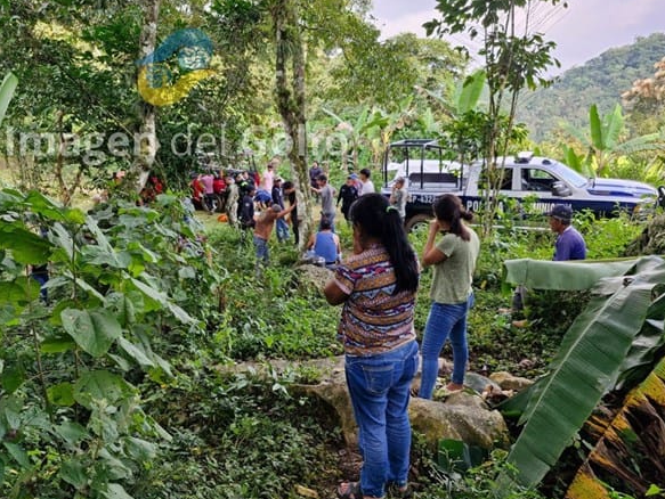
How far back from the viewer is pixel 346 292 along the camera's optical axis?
2.57m

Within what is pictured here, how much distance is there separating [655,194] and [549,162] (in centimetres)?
187

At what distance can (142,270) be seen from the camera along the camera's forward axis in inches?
81.5

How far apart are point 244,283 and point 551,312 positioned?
141 inches

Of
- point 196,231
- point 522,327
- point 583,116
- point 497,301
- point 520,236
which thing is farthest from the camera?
point 583,116

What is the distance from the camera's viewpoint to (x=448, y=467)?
276 cm

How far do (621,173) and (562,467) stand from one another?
46.8 ft

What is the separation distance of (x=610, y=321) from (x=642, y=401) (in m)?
0.40

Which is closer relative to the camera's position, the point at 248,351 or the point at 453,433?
the point at 453,433

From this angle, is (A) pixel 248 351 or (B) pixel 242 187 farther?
(B) pixel 242 187

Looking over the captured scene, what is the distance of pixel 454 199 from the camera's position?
3673 mm

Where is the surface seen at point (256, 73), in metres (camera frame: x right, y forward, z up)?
(-1.29, 8.73, 2.97)

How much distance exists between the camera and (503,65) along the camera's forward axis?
7204 mm

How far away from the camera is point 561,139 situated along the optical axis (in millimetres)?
23094

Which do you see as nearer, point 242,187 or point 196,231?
point 196,231

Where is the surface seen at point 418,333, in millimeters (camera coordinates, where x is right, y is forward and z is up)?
(941, 5711, -923)

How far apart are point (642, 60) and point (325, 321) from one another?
47.6 metres

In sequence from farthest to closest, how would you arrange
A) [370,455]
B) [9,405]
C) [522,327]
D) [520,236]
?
1. [520,236]
2. [522,327]
3. [370,455]
4. [9,405]

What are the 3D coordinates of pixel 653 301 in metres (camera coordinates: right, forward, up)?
(1.87, 3.04, -0.30)

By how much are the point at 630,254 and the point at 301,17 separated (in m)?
5.90

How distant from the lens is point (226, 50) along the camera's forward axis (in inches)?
305

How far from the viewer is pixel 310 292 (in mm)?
6721

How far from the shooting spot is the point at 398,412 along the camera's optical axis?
2800 millimetres
